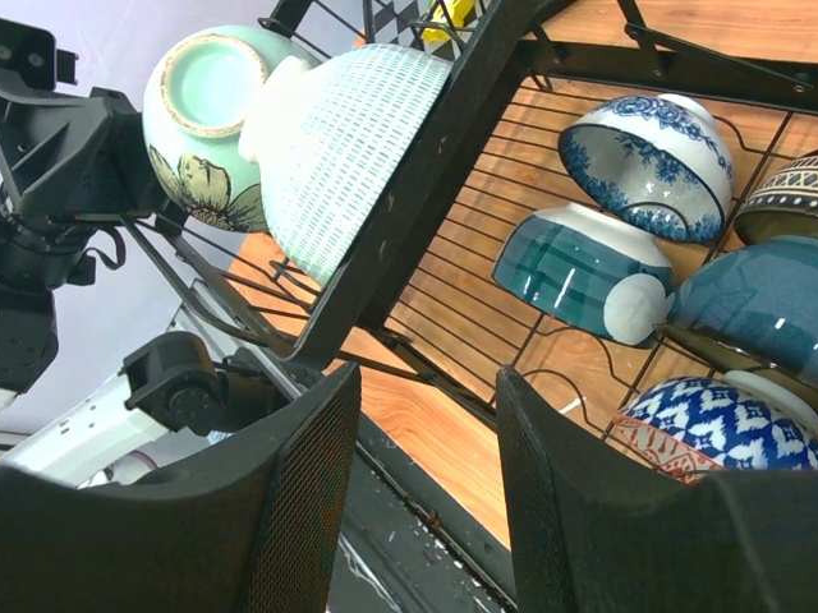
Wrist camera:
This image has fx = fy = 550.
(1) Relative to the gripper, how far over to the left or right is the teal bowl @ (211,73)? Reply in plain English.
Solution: The off-center distance of the teal bowl @ (211,73) from the gripper centerline is 114 mm to the left.
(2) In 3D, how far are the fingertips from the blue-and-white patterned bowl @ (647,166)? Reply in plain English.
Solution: The Euclidean distance from the gripper fingertips to the blue-and-white patterned bowl @ (647,166) is 313 mm.
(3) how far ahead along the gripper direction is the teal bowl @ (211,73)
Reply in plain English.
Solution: Measured along the approach axis, the fingertips are short of the teal bowl @ (211,73) by 184 mm.
